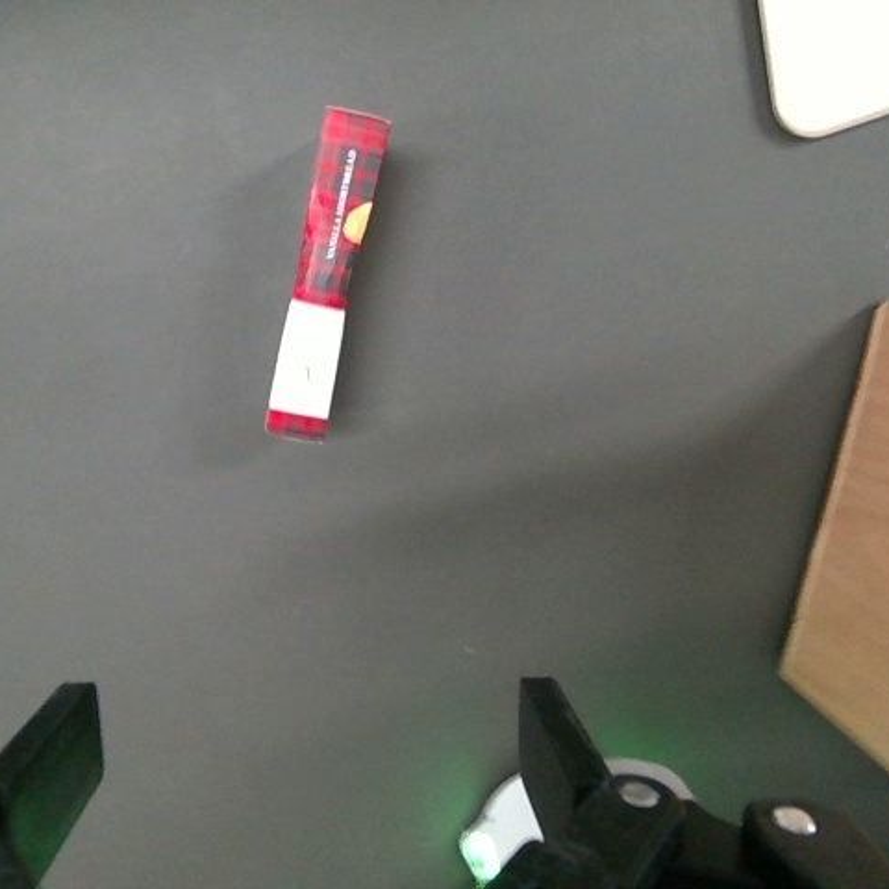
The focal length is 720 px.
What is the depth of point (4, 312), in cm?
55.4
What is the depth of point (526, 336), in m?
0.58
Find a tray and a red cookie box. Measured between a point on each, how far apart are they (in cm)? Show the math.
Tray: at (852, 65), depth: about 53.9 cm
Red cookie box: at (328, 271), depth: about 45.9 cm
Difference across the image: about 42.9 cm
Depth difference = 53.9 - 45.9 = 8.0 cm
Straight-line distance = sqrt(difference across the image^2 + depth difference^2) = sqrt(42.9^2 + 8.0^2) = 43.6 cm
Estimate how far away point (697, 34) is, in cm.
53.2
